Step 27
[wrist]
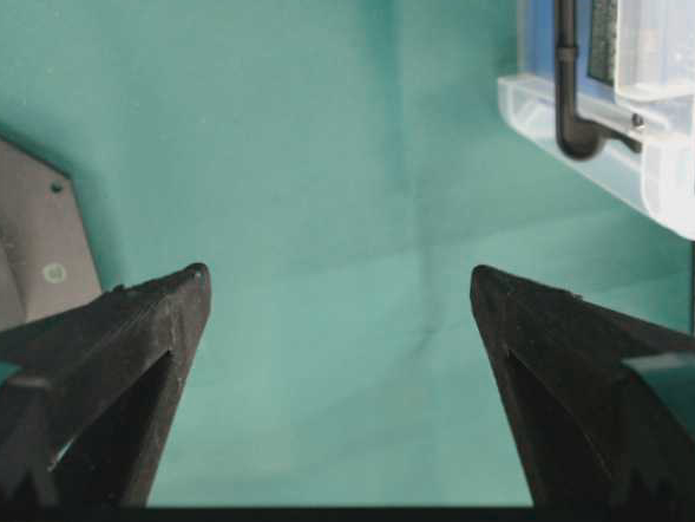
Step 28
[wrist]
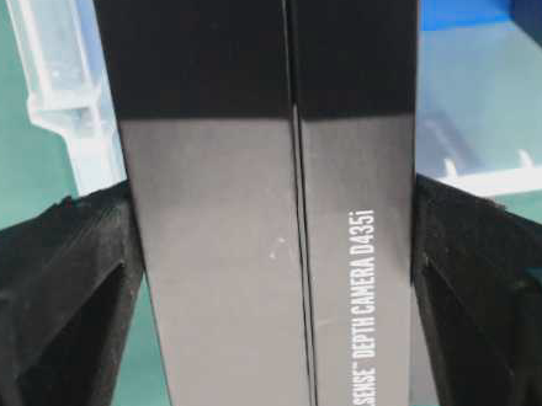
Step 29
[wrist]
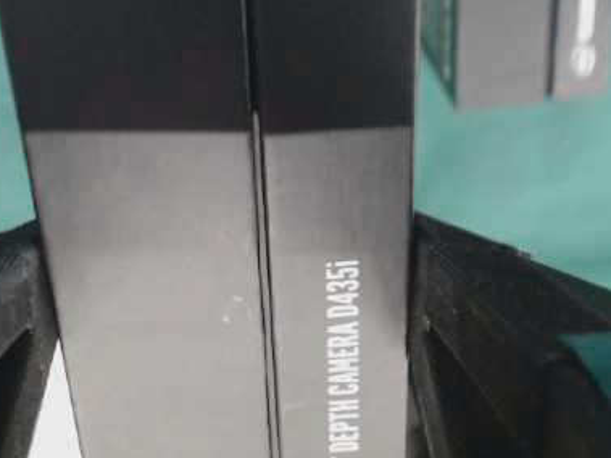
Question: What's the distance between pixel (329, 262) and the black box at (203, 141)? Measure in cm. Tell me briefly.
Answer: I get 2.6 cm.

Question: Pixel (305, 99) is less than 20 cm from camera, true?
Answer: Yes.

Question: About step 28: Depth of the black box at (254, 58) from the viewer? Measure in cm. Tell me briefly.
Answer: It's 13.2 cm away.

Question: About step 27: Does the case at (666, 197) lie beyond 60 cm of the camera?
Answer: No.

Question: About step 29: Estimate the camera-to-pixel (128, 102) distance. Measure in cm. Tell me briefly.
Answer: Maybe 13.4 cm.

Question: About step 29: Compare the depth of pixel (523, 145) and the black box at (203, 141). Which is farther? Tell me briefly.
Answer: That would be pixel (523, 145).

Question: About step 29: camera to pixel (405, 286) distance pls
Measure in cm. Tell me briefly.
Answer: 15.1 cm.

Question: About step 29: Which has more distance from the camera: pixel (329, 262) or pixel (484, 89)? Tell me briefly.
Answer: It would be pixel (484, 89).

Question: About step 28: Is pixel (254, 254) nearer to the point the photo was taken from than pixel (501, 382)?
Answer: No.

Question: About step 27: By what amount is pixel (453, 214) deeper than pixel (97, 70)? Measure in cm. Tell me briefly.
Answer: Depth difference is 7.8 cm.

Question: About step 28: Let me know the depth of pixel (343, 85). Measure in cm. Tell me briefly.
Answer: 13.5 cm, roughly.

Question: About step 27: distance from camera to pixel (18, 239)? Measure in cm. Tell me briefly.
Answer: Pixel (18, 239) sits about 38.3 cm away.

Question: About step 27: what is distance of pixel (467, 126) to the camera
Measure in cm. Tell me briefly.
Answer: Maybe 42.9 cm.

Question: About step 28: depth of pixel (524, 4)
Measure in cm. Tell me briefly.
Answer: Its depth is about 39.3 cm.

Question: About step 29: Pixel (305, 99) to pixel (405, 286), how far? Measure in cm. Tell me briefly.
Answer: I get 3.3 cm.

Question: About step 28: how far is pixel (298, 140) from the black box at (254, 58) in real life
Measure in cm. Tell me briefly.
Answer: Best guess: 1.8 cm.

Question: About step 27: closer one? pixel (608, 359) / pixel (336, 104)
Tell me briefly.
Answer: Closer: pixel (608, 359)

